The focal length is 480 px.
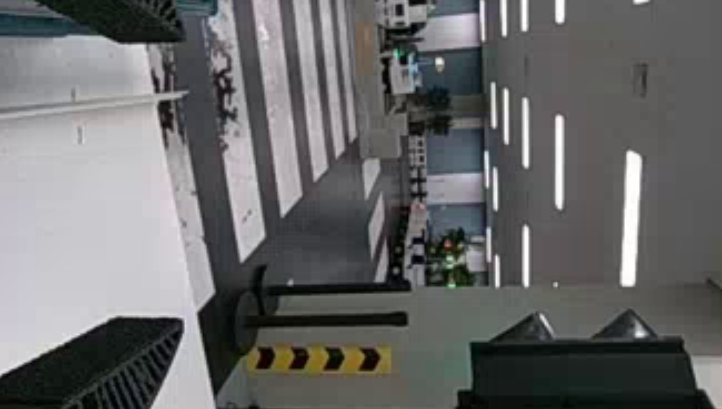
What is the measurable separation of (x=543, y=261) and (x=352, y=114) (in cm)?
381.7

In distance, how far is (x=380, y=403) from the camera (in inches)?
101.68

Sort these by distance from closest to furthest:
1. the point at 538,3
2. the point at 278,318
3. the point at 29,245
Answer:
1. the point at 29,245
2. the point at 278,318
3. the point at 538,3

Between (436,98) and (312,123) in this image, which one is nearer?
(312,123)

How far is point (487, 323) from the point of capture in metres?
2.720

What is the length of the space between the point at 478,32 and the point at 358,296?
1137.0 centimetres

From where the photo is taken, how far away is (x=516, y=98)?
9.022 m

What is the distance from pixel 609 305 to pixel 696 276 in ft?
2.579

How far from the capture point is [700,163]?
293.3 centimetres

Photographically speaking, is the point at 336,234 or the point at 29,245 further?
the point at 336,234

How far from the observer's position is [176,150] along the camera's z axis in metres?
2.020

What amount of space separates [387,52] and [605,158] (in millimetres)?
5154

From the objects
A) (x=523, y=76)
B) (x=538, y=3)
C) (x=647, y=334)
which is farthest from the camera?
(x=523, y=76)

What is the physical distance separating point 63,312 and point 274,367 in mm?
2302

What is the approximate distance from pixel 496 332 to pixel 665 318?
0.908 m

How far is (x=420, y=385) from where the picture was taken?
2.525m

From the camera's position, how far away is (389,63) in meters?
8.765

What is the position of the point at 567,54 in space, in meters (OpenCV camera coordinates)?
(2.450, -1.783, 5.587)

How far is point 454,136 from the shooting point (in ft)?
44.035

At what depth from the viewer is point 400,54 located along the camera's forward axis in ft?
29.005

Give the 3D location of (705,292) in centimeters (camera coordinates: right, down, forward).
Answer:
(201.0, 51.2, 280.1)

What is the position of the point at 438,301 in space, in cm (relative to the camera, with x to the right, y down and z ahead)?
(48.7, 60.1, 304.4)
